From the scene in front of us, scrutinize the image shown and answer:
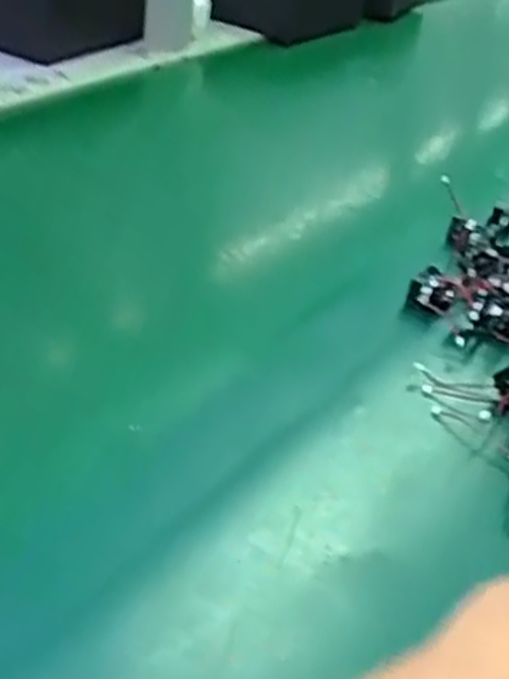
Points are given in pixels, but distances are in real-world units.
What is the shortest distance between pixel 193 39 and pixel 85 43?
0.14 m

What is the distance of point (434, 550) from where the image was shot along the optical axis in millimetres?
423

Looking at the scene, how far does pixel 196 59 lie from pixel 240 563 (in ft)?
2.81

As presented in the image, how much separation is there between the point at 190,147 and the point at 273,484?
32.11 inches

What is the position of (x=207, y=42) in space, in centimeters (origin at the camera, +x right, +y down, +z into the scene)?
(-5.8, -36.8, 112.3)

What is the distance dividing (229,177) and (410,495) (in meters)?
0.84

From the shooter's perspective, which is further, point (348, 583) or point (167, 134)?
point (167, 134)

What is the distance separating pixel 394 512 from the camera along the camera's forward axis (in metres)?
0.44

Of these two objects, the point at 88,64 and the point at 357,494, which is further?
the point at 88,64

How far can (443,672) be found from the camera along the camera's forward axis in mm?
230

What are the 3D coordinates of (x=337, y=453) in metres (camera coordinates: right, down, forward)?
(0.044, 0.060, 0.464)

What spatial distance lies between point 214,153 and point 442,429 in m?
0.77

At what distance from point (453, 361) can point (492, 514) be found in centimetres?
13.4

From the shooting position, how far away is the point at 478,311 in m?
0.57

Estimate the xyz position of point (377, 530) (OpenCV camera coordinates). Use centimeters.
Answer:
(6.0, 9.3, 42.7)

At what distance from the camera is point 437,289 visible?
59.0cm

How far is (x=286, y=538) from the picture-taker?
41.4 centimetres

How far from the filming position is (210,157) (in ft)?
3.92

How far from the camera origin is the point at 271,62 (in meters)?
1.19

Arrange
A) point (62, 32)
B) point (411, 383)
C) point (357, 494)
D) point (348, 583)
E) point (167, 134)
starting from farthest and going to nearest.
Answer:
point (167, 134), point (62, 32), point (411, 383), point (357, 494), point (348, 583)

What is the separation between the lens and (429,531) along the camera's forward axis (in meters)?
0.43

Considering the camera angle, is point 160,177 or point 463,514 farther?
point 160,177

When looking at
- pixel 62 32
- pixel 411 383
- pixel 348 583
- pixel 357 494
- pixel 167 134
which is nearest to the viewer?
pixel 348 583
